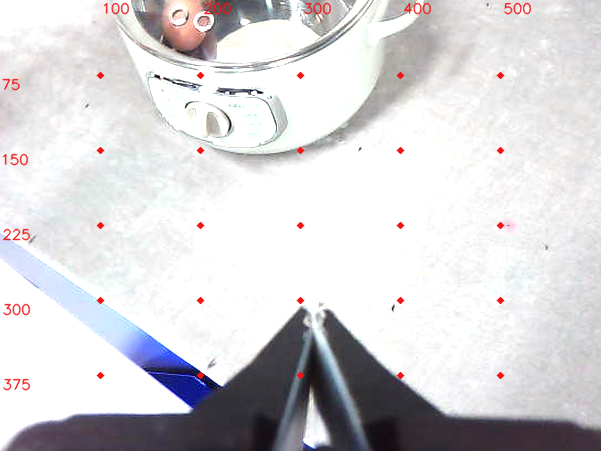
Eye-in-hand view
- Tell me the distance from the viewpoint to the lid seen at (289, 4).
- Roughly 0.537m from the viewpoint.
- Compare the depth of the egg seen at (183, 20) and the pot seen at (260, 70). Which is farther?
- The egg is deeper.
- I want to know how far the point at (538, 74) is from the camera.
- About 0.508m.
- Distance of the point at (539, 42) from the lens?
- It's about 0.525m away.
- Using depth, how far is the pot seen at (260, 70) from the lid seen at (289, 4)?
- Just about 0.200m.
